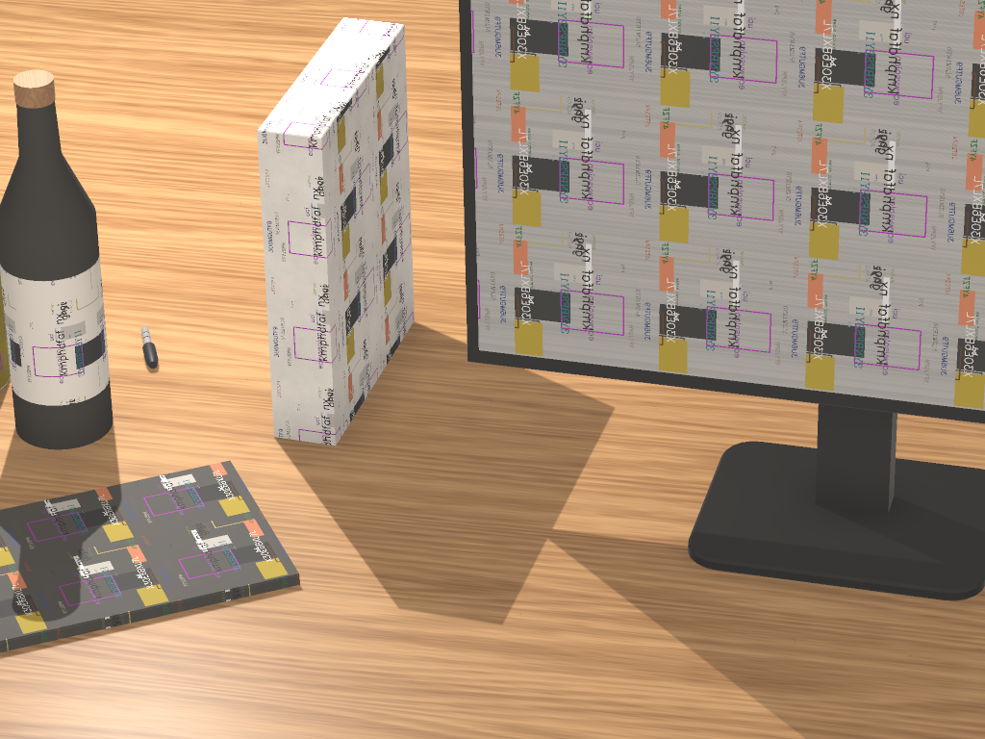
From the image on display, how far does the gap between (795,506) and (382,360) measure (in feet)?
1.26

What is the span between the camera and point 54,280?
9.304 feet

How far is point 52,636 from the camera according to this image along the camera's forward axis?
8.824 ft

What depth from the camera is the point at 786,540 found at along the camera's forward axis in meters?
2.77

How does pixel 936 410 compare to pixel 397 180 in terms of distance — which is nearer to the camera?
pixel 936 410

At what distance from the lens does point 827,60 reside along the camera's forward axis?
2608 mm

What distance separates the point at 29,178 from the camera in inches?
110.70

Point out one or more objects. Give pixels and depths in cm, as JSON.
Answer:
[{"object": "plug", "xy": [149, 349], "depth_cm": 302.0}, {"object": "bottle", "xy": [52, 285], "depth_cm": 283.7}]

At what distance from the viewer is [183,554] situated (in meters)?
2.77

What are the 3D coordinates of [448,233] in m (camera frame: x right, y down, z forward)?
(-0.037, -0.116, 3.199)

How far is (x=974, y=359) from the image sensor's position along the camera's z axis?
2699 millimetres

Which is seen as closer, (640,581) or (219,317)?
(640,581)

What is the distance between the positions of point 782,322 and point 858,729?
1.041ft

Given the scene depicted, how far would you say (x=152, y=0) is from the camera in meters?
3.60

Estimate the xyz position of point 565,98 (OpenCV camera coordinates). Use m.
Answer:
(0.052, -0.193, 2.677)

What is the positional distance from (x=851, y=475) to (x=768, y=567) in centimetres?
10.4

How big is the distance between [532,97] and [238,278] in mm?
528

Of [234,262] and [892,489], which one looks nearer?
[892,489]
